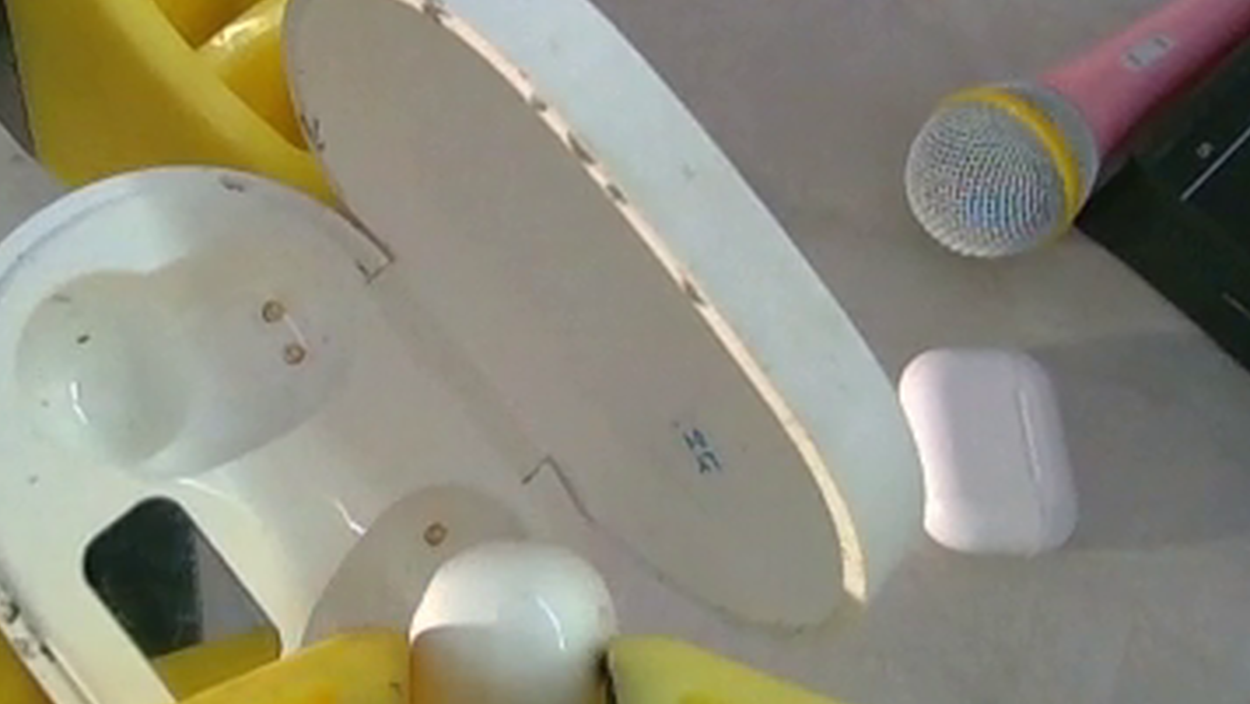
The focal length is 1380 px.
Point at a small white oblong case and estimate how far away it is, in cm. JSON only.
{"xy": [992, 450], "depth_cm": 38.1}
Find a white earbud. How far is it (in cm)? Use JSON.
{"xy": [509, 698], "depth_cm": 8.7}
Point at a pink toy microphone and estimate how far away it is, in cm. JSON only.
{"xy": [1069, 120], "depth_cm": 40.7}
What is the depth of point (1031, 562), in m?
0.387
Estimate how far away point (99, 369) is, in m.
0.102
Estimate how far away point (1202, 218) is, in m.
0.399
